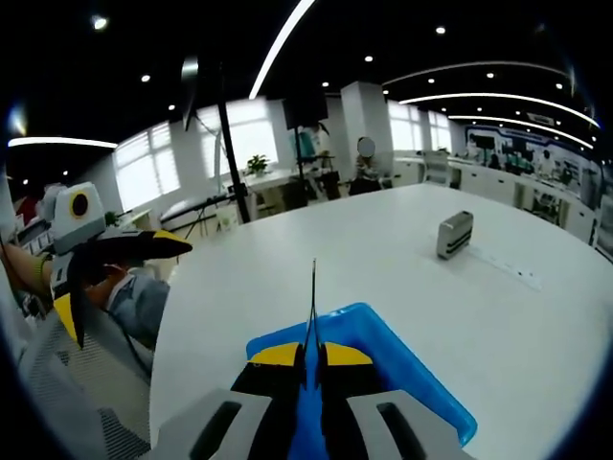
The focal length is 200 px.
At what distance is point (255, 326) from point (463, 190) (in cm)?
275.8

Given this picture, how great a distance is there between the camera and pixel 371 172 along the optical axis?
2.08 m

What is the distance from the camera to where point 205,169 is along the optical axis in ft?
11.35

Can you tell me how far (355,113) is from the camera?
10.746 ft

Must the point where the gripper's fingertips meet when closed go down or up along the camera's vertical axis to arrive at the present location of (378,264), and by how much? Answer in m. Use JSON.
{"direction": "up", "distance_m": 0.029}

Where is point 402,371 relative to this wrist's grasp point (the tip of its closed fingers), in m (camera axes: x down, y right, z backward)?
(0.040, 0.071, -0.002)

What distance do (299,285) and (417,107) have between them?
21.557 feet

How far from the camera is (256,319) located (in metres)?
0.26

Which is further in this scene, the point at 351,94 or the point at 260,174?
the point at 351,94

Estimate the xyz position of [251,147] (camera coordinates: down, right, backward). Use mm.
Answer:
(-2015, -1186, -3682)

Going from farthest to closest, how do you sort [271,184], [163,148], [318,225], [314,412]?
1. [163,148]
2. [271,184]
3. [318,225]
4. [314,412]

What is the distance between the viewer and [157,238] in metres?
0.17

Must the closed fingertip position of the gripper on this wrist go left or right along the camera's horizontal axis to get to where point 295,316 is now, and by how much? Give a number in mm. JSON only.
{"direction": "left", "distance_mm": 22}

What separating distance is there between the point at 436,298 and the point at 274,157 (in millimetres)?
4289

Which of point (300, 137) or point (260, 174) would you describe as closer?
point (300, 137)

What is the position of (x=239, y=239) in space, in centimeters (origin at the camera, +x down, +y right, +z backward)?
(-1.7, -19.4, -54.4)

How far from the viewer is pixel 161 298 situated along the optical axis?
1.949 feet

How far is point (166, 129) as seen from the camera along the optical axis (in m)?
2.80

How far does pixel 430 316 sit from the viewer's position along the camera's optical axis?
0.689 feet

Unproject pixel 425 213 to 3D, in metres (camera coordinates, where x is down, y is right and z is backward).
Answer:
(-0.096, 0.349, -0.530)

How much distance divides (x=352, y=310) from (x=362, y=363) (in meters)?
0.11

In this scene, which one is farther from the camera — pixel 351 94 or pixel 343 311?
pixel 351 94

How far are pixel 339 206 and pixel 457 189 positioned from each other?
2.54 meters

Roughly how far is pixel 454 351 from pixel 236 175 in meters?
0.88

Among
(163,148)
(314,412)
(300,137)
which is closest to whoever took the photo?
(314,412)

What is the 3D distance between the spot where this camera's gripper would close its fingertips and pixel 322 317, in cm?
5.5

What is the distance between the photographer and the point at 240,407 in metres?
0.04
